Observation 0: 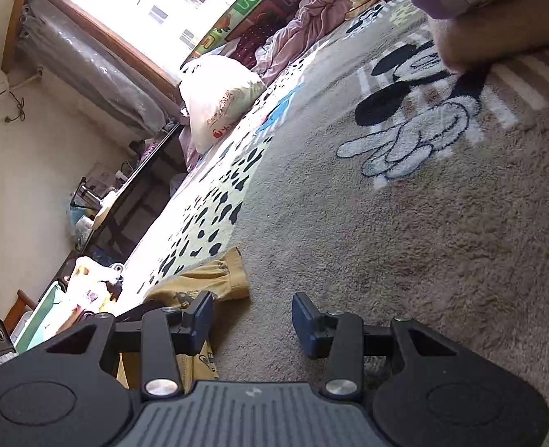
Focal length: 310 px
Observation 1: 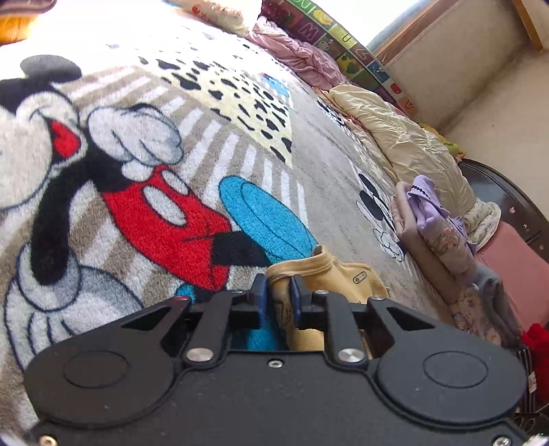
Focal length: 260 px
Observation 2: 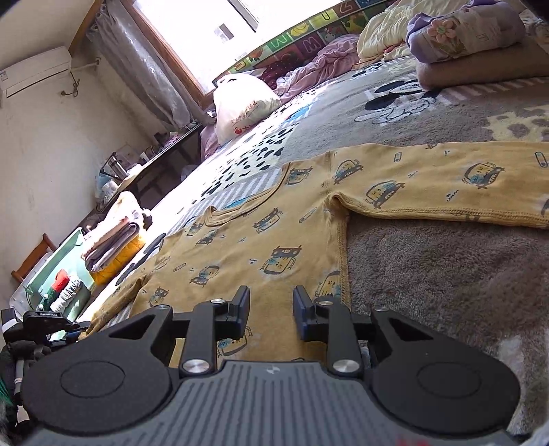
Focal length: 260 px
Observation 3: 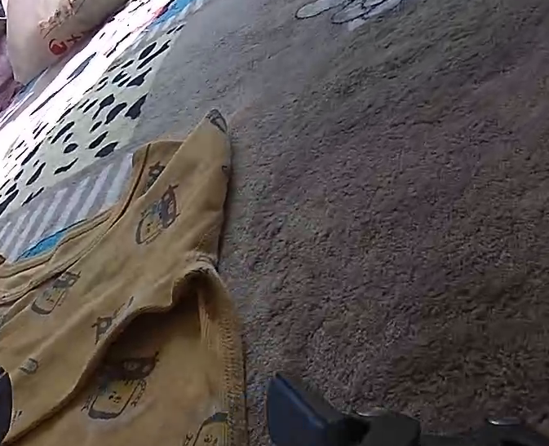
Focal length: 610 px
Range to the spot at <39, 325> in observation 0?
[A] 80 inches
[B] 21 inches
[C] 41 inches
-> [C] 41 inches
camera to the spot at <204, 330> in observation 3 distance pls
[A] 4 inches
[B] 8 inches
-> [B] 8 inches
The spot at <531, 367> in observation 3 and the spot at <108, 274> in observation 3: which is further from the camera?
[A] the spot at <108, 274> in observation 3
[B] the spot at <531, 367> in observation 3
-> [A] the spot at <108, 274> in observation 3
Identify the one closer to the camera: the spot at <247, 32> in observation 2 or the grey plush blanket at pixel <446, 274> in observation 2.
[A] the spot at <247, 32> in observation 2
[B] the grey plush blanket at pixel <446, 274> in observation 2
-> [B] the grey plush blanket at pixel <446, 274> in observation 2
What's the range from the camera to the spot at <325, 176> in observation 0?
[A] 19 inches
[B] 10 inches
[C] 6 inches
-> [B] 10 inches
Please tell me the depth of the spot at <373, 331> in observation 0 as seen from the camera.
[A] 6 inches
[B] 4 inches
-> [B] 4 inches
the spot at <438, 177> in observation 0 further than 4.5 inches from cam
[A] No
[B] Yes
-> [B] Yes
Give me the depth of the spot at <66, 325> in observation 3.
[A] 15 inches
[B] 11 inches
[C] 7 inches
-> [B] 11 inches
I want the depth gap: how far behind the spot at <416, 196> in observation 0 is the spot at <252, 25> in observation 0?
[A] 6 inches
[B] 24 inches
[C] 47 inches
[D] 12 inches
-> [C] 47 inches
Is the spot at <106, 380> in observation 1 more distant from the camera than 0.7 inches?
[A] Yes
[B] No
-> [A] Yes
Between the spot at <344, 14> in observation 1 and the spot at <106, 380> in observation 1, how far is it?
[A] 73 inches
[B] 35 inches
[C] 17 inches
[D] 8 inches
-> [A] 73 inches
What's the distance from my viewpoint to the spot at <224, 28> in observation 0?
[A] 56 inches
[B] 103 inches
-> [A] 56 inches
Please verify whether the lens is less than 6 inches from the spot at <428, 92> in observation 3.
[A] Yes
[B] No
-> [B] No
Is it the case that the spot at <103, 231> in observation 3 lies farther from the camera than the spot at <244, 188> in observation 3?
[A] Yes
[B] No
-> [A] Yes
